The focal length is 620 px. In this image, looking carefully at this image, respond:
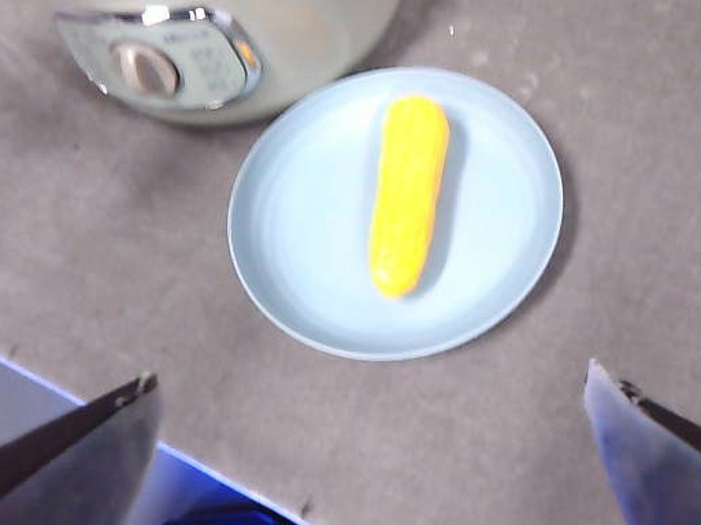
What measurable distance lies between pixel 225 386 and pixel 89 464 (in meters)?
0.276

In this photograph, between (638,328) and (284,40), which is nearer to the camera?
(638,328)

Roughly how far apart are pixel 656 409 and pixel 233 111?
1.160 ft

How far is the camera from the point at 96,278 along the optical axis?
0.416 metres

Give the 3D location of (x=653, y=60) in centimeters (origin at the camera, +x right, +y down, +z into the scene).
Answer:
(20.0, -13.3, 40.1)

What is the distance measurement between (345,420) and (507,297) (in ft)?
0.367

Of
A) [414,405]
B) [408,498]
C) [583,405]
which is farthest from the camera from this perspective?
[414,405]

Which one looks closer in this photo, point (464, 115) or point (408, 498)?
point (408, 498)

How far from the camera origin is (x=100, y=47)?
373 millimetres

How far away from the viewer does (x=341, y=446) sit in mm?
335

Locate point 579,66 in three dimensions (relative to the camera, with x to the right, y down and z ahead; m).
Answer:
(0.154, -0.132, 0.412)

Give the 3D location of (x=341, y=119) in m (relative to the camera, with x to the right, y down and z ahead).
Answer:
(-0.006, -0.097, 0.420)

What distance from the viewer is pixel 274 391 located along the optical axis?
0.356 metres

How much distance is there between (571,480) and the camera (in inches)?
11.92

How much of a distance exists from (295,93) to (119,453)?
1.117 ft

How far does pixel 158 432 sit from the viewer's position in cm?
11.3

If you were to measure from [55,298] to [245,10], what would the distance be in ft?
0.730

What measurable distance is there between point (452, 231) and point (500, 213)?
0.031m

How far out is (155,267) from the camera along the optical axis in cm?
41.1

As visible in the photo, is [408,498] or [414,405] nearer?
[408,498]

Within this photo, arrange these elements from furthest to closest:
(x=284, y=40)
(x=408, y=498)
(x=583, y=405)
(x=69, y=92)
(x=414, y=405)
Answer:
1. (x=69, y=92)
2. (x=284, y=40)
3. (x=414, y=405)
4. (x=408, y=498)
5. (x=583, y=405)

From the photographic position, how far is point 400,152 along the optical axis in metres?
0.361

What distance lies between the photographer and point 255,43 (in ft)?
1.205
